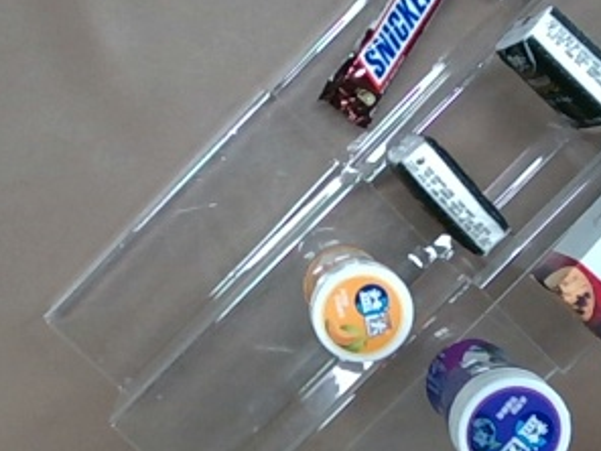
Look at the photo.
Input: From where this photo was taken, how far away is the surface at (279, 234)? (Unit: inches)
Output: 22.5in
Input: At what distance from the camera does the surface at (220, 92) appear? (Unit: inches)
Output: 22.5in
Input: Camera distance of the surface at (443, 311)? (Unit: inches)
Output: 22.2in
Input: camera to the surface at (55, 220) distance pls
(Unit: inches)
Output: 22.5in
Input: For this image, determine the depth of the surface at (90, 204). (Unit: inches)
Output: 22.5in
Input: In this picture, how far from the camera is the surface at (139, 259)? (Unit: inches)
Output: 22.6in
